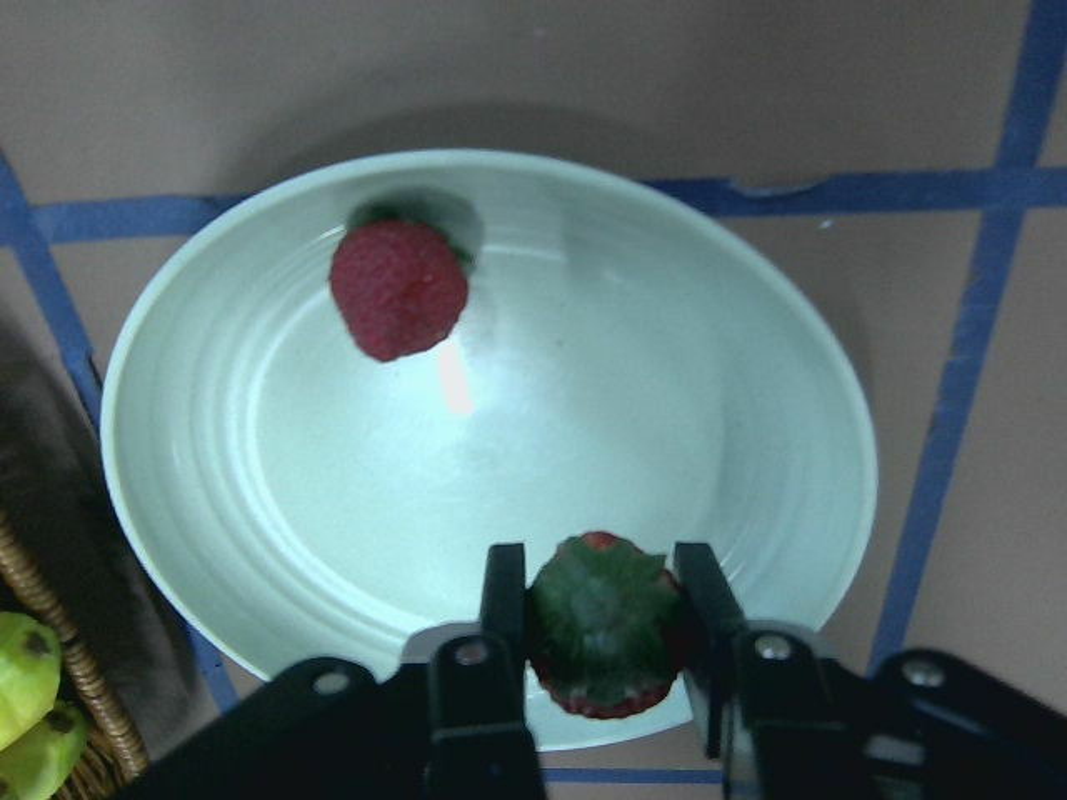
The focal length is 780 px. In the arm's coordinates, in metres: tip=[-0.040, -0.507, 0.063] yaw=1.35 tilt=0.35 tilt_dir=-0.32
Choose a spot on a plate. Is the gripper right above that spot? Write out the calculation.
Plate: pixel (636, 382)
Where the gripper would land: (602, 586)
Gap right in the image ≈ 0.009 m
Gap up in the image ≈ 0.013 m
Image right, in the arm's axes = (cos(yaw), sin(yaw)) = (cos(1.35), sin(1.35)) = (0.219, 0.976)
Image up, in the arm's axes = (-sin(yaw), cos(yaw)) = (-0.976, 0.219)
Move = gap right × image right + gap up × image up = 0.009 × (0.219, 0.976) + 0.013 × (-0.976, 0.219) = (-0.011, 0.012) m
Goal = tip + move = (-0.040, -0.507) + (-0.011, 0.012) = (-0.051, -0.495) m
Distance to move = √((-0.011)² + 0.012²) = 0.016 m
Lined up (within 0.02 m)? 0.016 < 0.02, so yes
